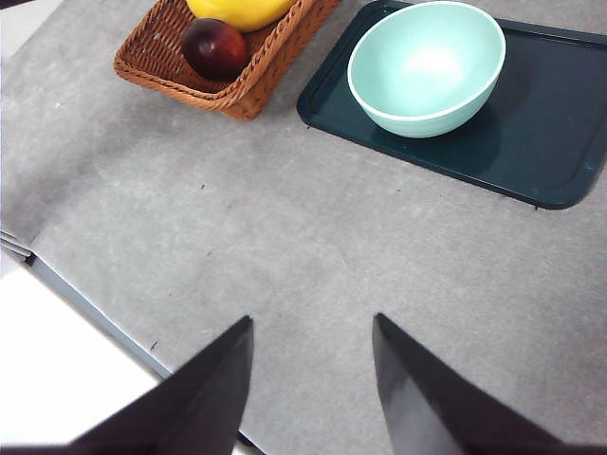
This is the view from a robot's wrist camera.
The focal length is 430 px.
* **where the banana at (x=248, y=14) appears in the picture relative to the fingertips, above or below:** Above
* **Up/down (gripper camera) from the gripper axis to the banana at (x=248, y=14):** Up
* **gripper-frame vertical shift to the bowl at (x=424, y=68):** Up: 6.5 centimetres
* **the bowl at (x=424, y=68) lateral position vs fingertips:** Right: 10.3 centimetres
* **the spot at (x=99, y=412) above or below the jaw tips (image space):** Below
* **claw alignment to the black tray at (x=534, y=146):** Right: 17.4 centimetres / up: 0.9 centimetres
